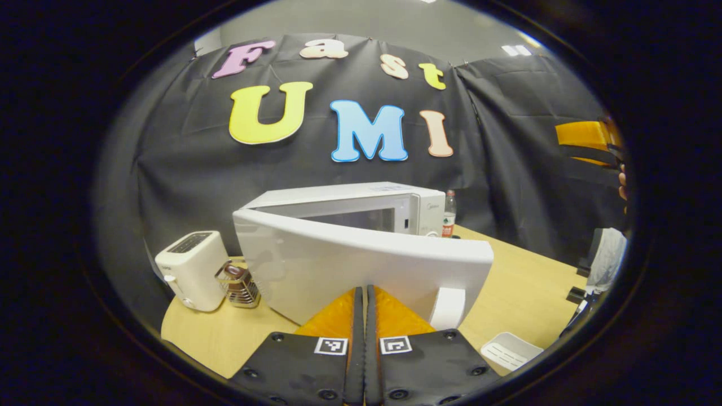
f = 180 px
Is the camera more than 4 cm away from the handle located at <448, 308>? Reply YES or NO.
YES
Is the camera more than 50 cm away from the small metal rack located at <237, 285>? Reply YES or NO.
NO
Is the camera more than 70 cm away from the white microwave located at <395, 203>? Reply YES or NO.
NO
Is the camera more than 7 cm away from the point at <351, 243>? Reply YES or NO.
YES
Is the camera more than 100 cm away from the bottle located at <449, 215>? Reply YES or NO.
NO
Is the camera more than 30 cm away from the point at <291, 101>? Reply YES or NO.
YES
